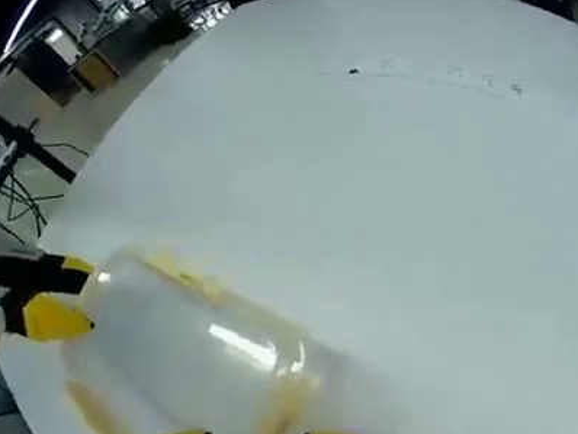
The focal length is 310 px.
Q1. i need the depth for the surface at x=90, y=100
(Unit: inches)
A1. ~150.7 inches

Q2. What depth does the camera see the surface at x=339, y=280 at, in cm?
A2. ~21.4 centimetres

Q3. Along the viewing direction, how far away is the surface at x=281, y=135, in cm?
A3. ~33.2 centimetres

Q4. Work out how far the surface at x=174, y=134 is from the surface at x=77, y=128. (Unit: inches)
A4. ~156.9 inches

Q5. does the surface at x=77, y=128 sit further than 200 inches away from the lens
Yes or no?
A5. no

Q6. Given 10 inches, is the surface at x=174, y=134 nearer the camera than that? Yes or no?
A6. no

